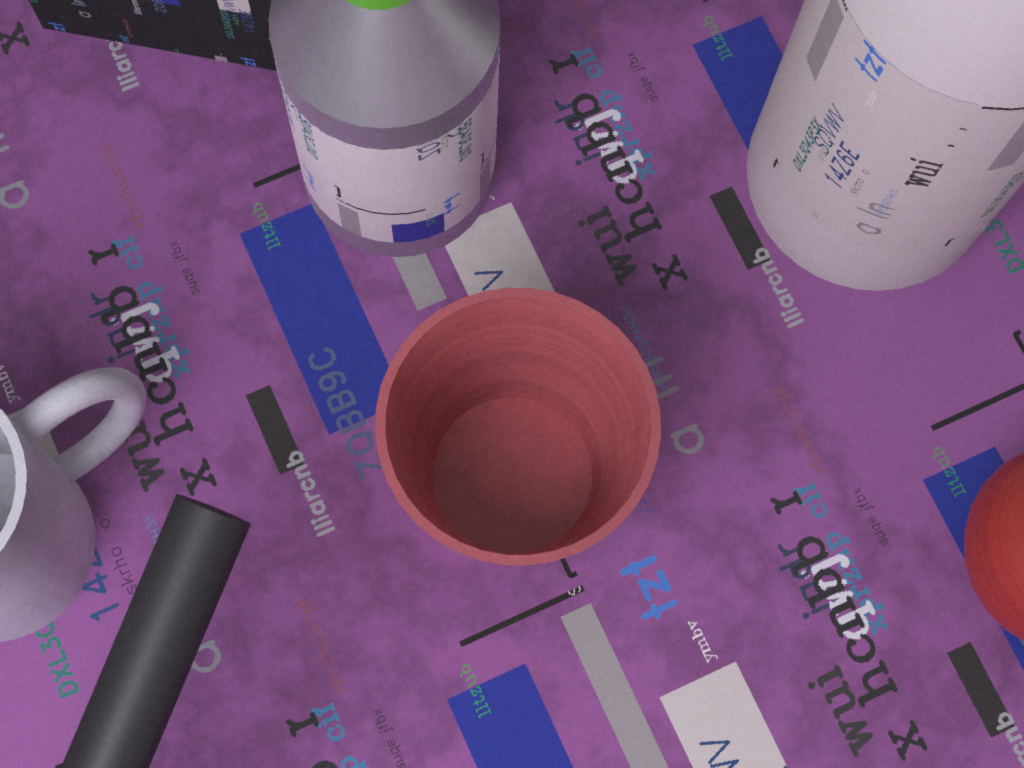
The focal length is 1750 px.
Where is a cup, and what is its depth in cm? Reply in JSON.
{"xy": [518, 426], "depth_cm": 59.3}
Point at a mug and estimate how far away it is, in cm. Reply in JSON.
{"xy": [53, 497], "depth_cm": 52.5}
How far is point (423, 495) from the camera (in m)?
0.557
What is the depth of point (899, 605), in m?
0.584
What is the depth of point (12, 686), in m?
0.570
